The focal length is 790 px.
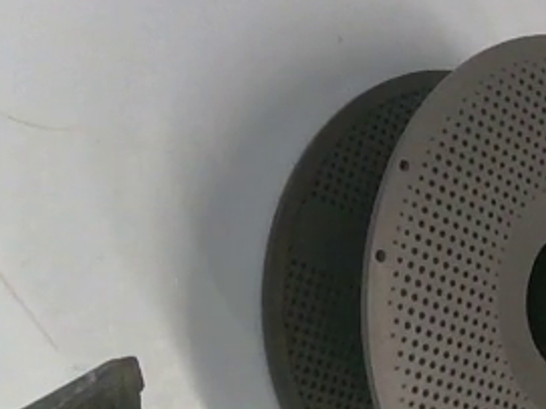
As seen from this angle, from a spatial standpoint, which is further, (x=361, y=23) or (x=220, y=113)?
(x=361, y=23)

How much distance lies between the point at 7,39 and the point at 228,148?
7.6 cm

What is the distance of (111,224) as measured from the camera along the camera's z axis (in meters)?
0.257

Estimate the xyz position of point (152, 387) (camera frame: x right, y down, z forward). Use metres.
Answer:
(-0.039, 0.059, 0.259)

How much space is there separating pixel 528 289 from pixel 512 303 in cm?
3.3

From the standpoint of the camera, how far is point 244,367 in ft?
0.906

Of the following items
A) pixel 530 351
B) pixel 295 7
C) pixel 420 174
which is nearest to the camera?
pixel 420 174

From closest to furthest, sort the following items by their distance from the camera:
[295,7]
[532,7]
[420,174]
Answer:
[420,174] → [295,7] → [532,7]

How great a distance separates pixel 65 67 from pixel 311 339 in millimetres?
123

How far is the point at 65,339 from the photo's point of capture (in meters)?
0.246

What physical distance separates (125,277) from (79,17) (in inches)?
3.22

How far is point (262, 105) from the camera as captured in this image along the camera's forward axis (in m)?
0.289

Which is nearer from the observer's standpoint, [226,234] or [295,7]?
[226,234]

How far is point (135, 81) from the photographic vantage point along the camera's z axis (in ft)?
0.869

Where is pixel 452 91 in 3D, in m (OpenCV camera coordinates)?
(0.058, -0.037, 0.254)

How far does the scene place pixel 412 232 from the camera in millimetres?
239

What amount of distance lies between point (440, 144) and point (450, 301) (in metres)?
0.050

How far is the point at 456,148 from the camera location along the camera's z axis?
251 mm

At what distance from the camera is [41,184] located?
0.247m

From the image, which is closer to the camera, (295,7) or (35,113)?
(35,113)

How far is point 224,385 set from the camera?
27.1 cm

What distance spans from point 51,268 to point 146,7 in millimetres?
91

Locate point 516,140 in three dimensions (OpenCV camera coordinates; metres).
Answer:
(0.084, -0.023, 0.265)
